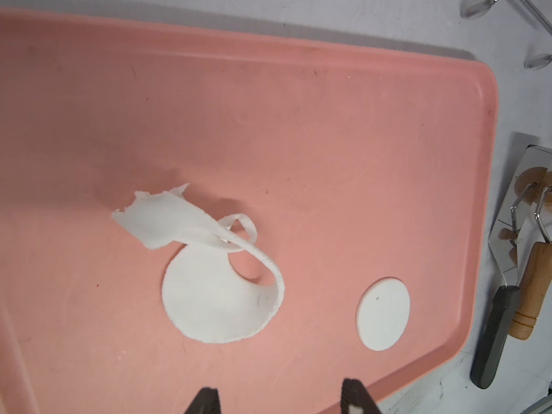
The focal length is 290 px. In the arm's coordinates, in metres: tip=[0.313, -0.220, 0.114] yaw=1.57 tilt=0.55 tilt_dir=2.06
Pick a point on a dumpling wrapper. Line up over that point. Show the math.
Dumpling wrapper: pixel (220, 309)
Where the gripper would land: (189, 290)
Gap right in the image ~ 0.018 m
Gap up in the image ~ -0.014 m
Image right, in the arm's axes = (cos(yaw), sin(yaw)) = (cos(1.57), sin(1.57)) = (0.001, 1.000)
Image up, in the arm's axes = (-sin(yaw), cos(yaw)) = (-1.000, 0.001)
Move = gap right * image right + gap up * image up = 0.018 * (0.001, 1.000) + (-0.014) * (-1.000, 0.001) = (0.014, 0.018) m
New position = tip + move = (0.313, -0.220) + (0.014, 0.018) = (0.327, -0.202) m
Distance to move = sqrt(0.014**2 + 0.018**2) = 0.023 m
Lined up already (within 0.02 m)? 0.023 >= 0.02, so no
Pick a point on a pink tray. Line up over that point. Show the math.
Pink tray: pixel (52, 113)
Where the gripper would land: (189, 290)
Gap right in the image ~ -0.057 m
Gap up in the image ~ 0.092 m
Image right, in the arm's axes = (cos(yaw), sin(yaw)) = (cos(1.57), sin(1.57)) = (0.001, 1.000)
Image up, in the arm's axes = (-sin(yaw), cos(yaw)) = (-1.000, 0.001)
Move = gap right * image right + gap up * image up = -0.057 * (0.001, 1.000) + 0.092 * (-1.000, 0.001) = (-0.092, -0.057) m
New position = tip + move = (0.313, -0.220) + (-0.092, -0.057) = (0.221, -0.277) m
Distance to move = sqrt((-0.092)**2 + (-0.057)**2) = 0.108 m
Lined up already (within 0.02 m)? 0.108 >= 0.02, so no
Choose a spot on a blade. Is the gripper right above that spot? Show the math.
Blade: pixel (536, 159)
Where the gripper would land: (189, 290)
Gap right in the image ~ 0.371 m
Gap up in the image ~ 0.073 m
Image right, in the arm's axes = (cos(yaw), sin(yaw)) = (cos(1.57), sin(1.57)) = (0.001, 1.000)
Image up, in the arm's axes = (-sin(yaw), cos(yaw)) = (-1.000, 0.001)
Move = gap right * image right + gap up * image up = 0.371 * (0.001, 1.000) + 0.073 * (-1.000, 0.001) = (-0.073, 0.371) m
New position = tip + move = (0.313, -0.220) + (-0.073, 0.371) = (0.240, 0.151) m
Distance to move = sqrt((-0.073)**2 + 0.371**2) = 0.378 m
Lined up (within 0.02 m)? 0.378 >= 0.02, so no
